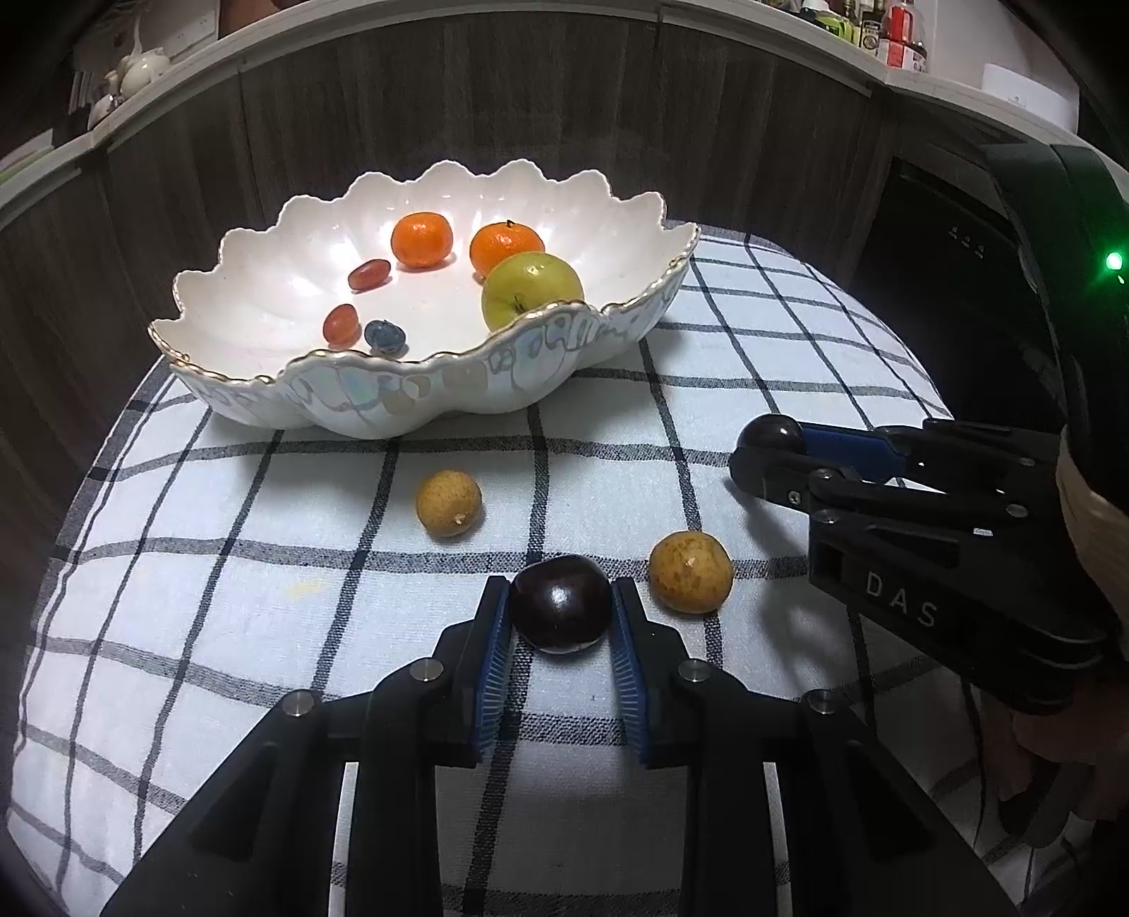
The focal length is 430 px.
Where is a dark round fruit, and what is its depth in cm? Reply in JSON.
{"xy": [562, 597], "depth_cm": 10.9}
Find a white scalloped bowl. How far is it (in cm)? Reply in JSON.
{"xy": [245, 342], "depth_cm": 18.5}
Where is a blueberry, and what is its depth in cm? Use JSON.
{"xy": [386, 338], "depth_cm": 18.8}
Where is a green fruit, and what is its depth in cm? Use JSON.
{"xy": [527, 281], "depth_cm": 17.4}
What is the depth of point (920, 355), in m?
0.457
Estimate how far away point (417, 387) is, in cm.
11.8
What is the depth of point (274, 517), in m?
0.145
